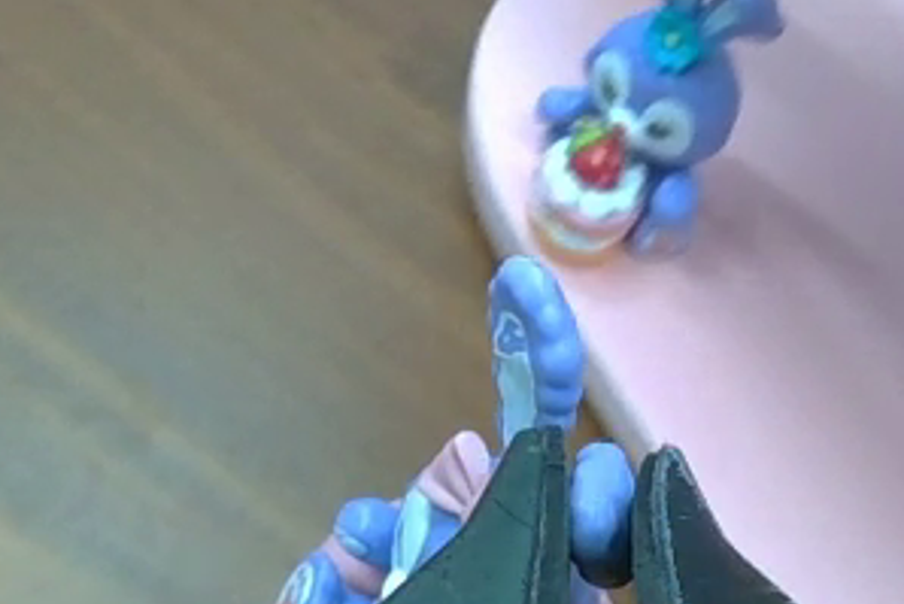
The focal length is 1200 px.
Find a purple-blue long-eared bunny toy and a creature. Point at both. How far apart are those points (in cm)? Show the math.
Purple-blue long-eared bunny toy: pixel (665, 89), depth ~ 25.8 cm
Creature: pixel (383, 544), depth ~ 18.1 cm
Gap across the image ~ 9.6 cm
Depth gap = 25.8 - 18.1 = 7.7 cm
Distance = sqrt(gap across the image**2 + depth gap**2) = sqrt(9.6**2 + 7.7**2) = 12.3 cm
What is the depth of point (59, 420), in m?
0.269
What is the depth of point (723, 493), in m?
0.267
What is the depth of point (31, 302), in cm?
28.2
